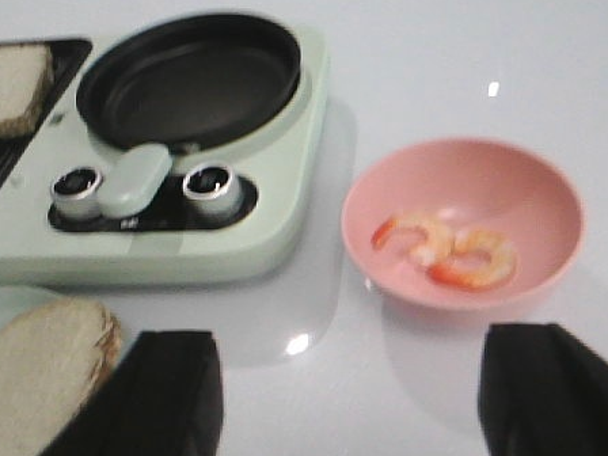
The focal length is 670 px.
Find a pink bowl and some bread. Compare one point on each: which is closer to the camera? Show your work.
Pink bowl: pixel (478, 182), depth ≈ 41.5 cm
Bread: pixel (53, 354), depth ≈ 36.3 cm
Comparison: 36.3 < 41.5
Closer to the camera: bread
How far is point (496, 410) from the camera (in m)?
0.102
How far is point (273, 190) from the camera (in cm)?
40.6
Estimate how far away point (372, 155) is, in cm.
50.1
